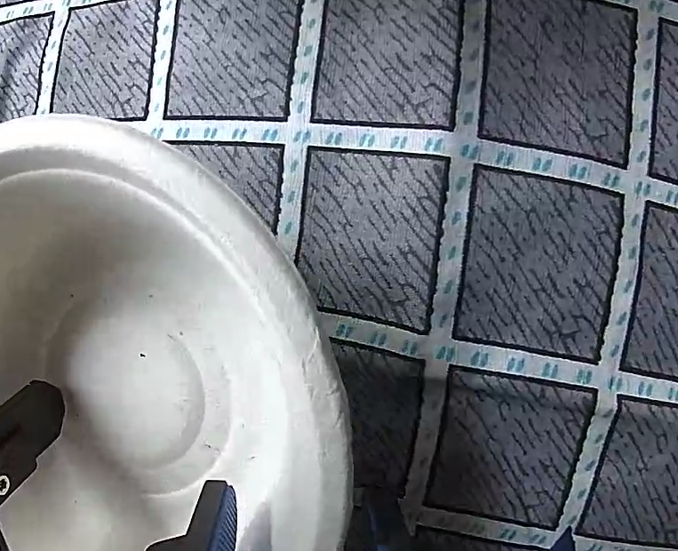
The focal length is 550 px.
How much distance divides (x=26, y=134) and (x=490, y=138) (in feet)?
0.39

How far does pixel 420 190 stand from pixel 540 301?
4.7 cm

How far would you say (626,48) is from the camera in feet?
0.45

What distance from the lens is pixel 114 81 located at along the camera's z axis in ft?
0.59

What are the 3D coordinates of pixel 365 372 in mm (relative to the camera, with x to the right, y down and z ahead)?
(8, 30, 168)

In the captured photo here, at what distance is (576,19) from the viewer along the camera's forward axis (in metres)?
0.14

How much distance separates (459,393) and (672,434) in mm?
71

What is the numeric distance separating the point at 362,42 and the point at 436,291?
0.08 metres

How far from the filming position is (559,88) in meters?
0.15

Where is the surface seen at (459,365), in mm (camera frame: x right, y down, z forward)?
(36, 26, 161)

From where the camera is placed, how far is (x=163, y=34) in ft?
0.57

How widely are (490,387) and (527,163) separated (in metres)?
0.07

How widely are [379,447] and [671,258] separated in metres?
0.11

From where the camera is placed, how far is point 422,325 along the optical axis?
16.3 cm

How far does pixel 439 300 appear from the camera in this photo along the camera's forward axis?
161 mm

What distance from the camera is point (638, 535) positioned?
0.488ft

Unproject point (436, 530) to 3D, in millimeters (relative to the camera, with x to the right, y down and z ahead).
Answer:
(34, 83, 166)

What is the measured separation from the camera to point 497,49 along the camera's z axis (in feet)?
0.49
